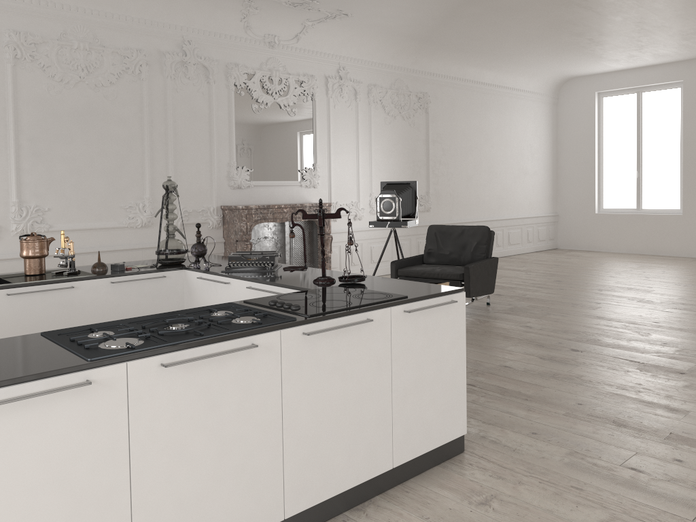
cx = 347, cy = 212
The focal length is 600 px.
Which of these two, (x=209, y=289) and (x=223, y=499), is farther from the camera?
(x=209, y=289)

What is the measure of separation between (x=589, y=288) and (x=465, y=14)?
164 inches

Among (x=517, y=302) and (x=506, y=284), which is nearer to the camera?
(x=517, y=302)

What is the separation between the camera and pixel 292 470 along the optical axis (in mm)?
2429

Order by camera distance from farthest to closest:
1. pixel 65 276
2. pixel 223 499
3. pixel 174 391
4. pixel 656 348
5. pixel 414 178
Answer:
pixel 414 178 > pixel 656 348 > pixel 65 276 > pixel 223 499 > pixel 174 391

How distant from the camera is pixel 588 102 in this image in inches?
516

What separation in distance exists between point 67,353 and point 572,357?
4.13 metres

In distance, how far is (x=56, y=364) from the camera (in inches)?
73.9

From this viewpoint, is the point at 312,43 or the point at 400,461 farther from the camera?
the point at 312,43

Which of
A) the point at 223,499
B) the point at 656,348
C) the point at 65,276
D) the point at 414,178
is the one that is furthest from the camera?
the point at 414,178

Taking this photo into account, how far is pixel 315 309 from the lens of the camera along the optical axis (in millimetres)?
2646

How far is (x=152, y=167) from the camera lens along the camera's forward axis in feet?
23.6

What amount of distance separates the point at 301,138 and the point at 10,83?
3.79 m

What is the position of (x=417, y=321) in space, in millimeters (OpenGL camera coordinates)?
(340, -528, -2933)

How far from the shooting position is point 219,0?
742cm

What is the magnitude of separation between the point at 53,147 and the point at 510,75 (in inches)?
348

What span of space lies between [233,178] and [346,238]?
220cm

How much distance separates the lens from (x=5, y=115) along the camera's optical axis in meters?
6.13

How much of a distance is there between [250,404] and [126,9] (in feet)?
19.6

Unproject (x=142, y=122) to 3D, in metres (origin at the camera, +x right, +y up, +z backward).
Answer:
(-2.43, 1.07, -7.10)

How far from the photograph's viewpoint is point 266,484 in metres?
2.34

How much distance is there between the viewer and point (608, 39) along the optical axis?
9.88 meters

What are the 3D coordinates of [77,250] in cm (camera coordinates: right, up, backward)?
(-298, -41, -660)
